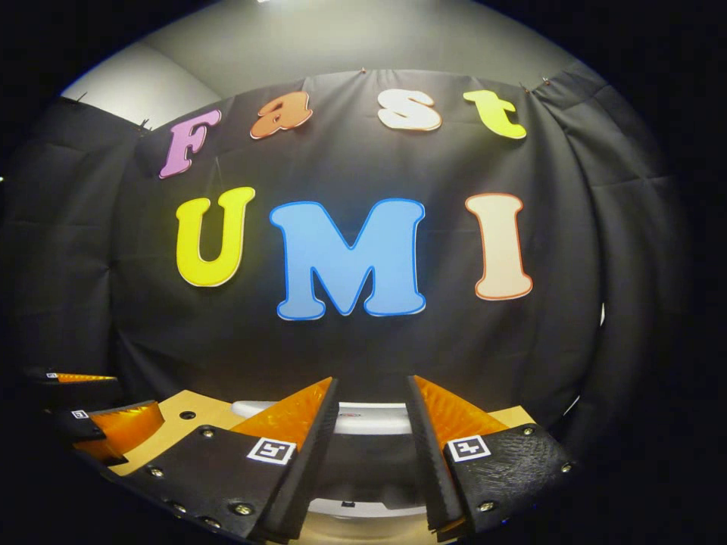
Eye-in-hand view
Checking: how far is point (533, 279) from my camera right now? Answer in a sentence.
Point (533, 279) lies at roughly 20.4 inches from the camera.
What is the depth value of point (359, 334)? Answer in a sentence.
From the lens, point (359, 334) is about 20.4 inches away.
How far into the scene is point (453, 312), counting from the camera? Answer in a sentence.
Point (453, 312) is at a depth of 20.6 inches.
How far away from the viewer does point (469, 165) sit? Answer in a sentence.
The image puts point (469, 165) at a depth of 21.2 inches.
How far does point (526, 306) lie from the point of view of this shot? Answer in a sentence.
From where the picture was taken, point (526, 306) is about 20.4 inches away.
